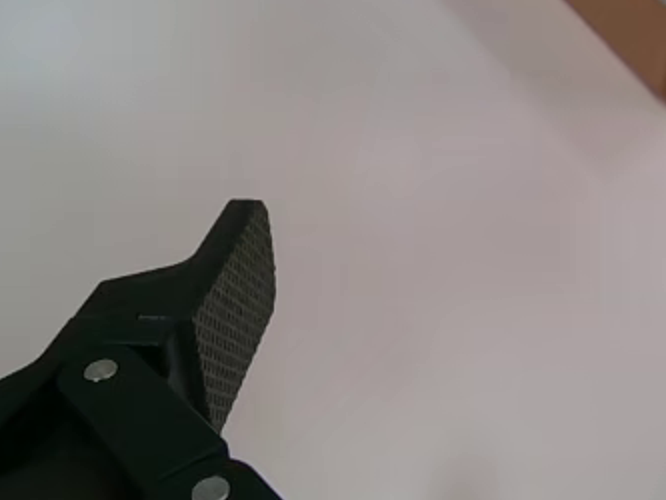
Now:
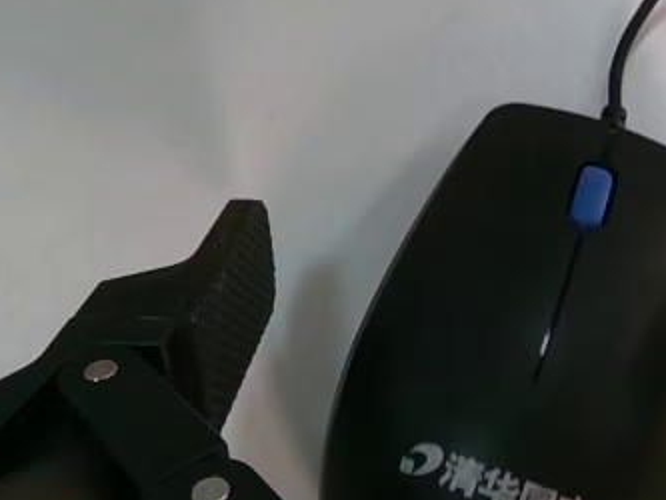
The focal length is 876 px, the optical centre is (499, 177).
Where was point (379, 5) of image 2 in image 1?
out of view
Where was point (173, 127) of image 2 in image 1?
out of view
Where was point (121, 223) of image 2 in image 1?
out of view
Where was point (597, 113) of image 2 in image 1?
out of view
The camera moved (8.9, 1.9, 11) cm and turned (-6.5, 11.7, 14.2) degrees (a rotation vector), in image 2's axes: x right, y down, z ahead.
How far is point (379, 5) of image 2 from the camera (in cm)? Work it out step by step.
In image 1: out of view, so can't triangulate
Depth ≈ 21.6 cm
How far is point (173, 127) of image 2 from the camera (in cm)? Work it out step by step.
In image 1: out of view, so can't triangulate
Depth ≈ 19.7 cm
